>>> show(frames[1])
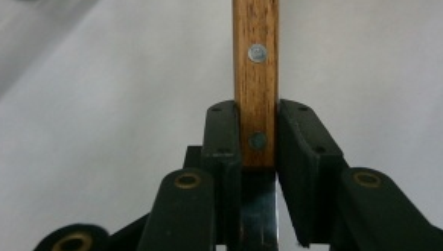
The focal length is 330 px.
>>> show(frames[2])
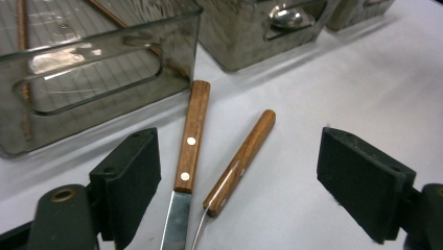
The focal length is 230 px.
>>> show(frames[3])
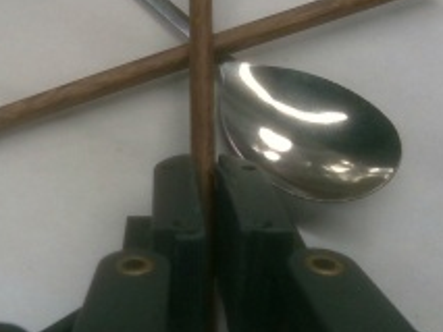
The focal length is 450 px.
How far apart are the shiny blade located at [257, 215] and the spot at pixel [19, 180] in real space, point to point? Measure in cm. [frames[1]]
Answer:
It's about 11.6 cm.
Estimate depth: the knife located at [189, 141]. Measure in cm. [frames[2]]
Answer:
I'd say 16.9 cm.
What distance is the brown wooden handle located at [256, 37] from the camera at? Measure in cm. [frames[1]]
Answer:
8.5 cm from the camera.
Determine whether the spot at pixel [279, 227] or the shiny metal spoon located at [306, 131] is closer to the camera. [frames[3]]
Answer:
Pretty sure it's the spot at pixel [279, 227].
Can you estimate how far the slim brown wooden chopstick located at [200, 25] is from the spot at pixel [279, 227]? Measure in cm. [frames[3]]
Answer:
Roughly 6.7 cm.
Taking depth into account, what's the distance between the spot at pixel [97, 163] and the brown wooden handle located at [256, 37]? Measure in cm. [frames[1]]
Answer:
Estimated: 10.3 cm.
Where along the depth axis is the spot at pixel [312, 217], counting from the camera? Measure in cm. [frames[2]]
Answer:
Its depth is about 16.4 cm.
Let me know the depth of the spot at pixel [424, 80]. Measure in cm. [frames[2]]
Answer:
Maybe 28.4 cm.
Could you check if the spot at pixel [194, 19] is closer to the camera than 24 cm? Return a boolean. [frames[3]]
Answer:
true
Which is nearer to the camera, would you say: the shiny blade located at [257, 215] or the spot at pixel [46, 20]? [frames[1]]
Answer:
That would be the shiny blade located at [257, 215].
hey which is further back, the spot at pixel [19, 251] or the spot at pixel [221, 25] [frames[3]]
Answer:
The spot at pixel [221, 25] is the more distant one.
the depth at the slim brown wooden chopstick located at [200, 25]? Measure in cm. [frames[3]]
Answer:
Somewhere near 11.7 cm.
